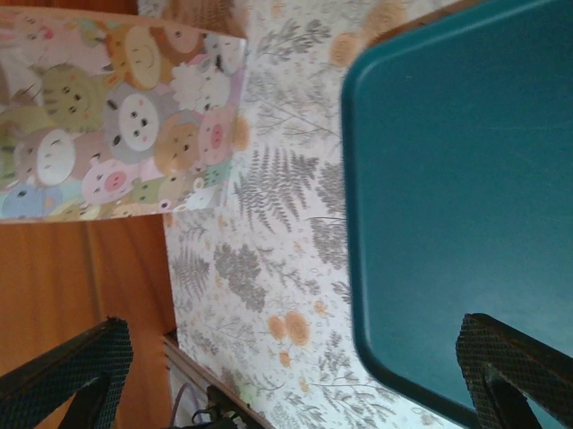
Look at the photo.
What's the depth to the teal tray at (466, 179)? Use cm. The teal tray at (466, 179) sits about 22.2 cm away.
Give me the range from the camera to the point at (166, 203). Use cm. About 41.4 cm.
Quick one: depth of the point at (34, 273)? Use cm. It's about 59.2 cm away.
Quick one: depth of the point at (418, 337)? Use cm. About 26.6 cm from the camera.
